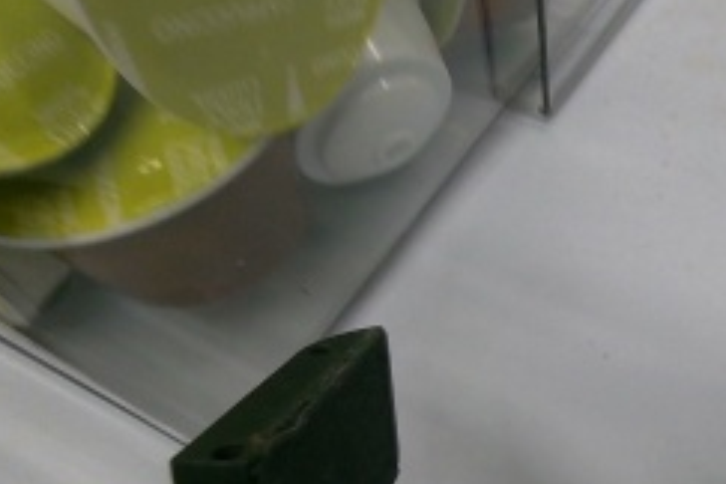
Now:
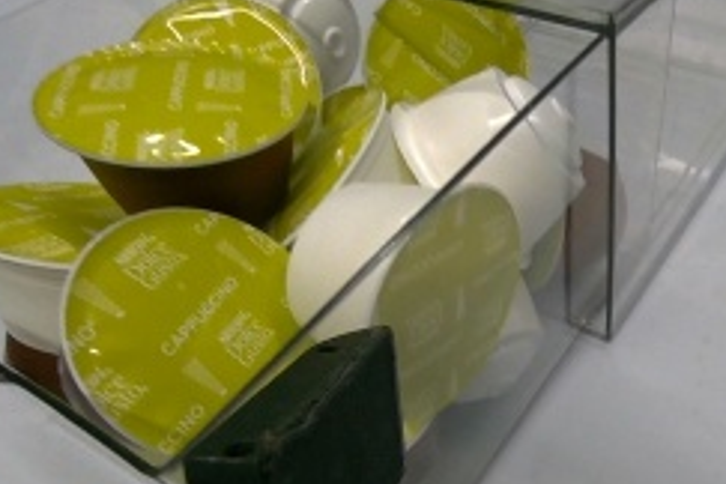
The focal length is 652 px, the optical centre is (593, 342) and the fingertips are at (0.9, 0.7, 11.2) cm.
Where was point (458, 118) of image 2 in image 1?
out of view
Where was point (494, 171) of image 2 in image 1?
out of view
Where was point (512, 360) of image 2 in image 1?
[403, 106]
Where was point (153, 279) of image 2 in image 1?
out of view
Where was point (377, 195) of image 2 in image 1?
out of view
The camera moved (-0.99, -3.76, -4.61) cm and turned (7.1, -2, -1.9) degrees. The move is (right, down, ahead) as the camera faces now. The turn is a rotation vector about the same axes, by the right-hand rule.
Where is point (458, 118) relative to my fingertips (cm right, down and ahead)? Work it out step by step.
Same point in image 1: out of view, so can't triangulate
Estimated depth ≈ 15.7 cm
Right of the camera = (x - centre x) * depth / focal length = (458 - 593) * 15.7 / 652 = -3.3 cm
Down from the camera = (y - centre y) * depth / focal length = (118 - 342) * 15.7 / 652 = -5.4 cm
Offset = (right, down, depth) - fingertips = (-3.3, -5.4, 15.7) - (0.9, 0.7, 11.2) = (-4.2, -6.1, 4.5) cm
Would the fingertips close on that exact spot? no
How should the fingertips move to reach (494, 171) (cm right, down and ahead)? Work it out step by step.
Same point in image 1: out of view, so can't triangulate
Estimated depth ≈ 15.5 cm
Right of the camera = (x - centre x) * depth / focal length = (494 - 593) * 15.5 / 652 = -2.4 cm
Down from the camera = (y - centre y) * depth / focal length = (171 - 342) * 15.5 / 652 = -4.1 cm
Offset = (right, down, depth) - fingertips = (-2.4, -4.1, 15.5) - (0.9, 0.7, 11.2) = (-3.3, -4.8, 4.3) cm
Would the fingertips close on that exact spot? no
